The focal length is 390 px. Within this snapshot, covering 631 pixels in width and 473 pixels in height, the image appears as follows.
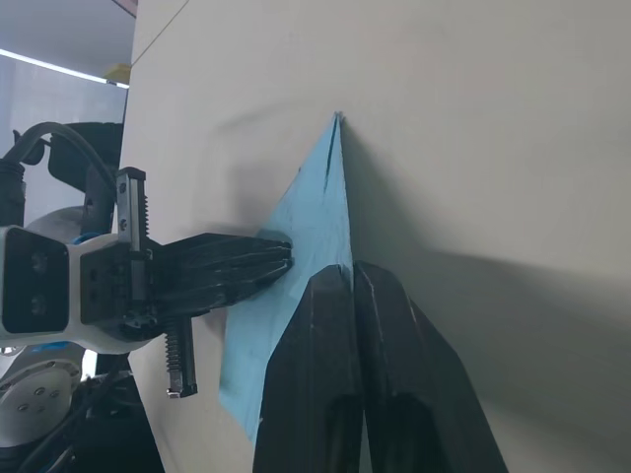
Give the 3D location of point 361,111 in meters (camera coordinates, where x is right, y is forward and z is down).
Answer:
(0.016, 0.131, -0.042)

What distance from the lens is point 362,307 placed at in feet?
0.248

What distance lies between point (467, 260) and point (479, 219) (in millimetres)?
11

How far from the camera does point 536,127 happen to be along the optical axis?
0.086 meters

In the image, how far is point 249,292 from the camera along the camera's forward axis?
0.554 feet

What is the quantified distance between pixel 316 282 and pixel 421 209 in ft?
0.137

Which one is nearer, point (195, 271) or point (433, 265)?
point (433, 265)

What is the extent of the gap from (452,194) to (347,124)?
0.051 metres

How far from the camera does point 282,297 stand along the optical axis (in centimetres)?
16.2

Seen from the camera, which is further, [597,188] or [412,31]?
[412,31]

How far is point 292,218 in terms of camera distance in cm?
15.8

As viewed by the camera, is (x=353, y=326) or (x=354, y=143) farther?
(x=354, y=143)

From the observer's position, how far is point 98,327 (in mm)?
182

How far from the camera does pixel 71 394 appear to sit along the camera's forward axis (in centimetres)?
30.4

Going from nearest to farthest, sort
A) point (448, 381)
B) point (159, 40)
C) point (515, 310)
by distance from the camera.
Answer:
1. point (448, 381)
2. point (515, 310)
3. point (159, 40)

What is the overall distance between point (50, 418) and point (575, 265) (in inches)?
13.92

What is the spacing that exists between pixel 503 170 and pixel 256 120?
0.144 m

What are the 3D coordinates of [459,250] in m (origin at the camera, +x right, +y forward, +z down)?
(0.036, 0.096, 0.004)

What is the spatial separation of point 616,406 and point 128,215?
0.191 m

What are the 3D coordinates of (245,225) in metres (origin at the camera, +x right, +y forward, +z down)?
(-0.039, 0.211, -0.005)

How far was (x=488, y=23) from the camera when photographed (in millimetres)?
97

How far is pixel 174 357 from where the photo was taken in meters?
0.192

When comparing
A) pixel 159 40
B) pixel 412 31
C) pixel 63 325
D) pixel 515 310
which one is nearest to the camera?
pixel 515 310
